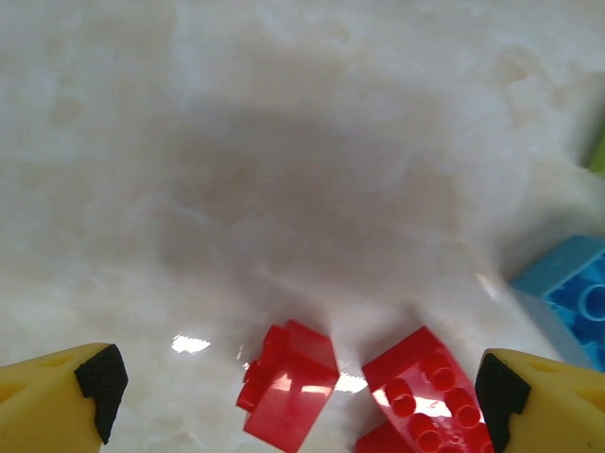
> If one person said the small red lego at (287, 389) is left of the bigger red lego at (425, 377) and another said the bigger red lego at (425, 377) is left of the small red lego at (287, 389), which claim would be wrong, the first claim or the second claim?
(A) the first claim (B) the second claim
B
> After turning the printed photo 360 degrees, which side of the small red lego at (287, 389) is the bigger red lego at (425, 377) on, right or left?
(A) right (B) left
A
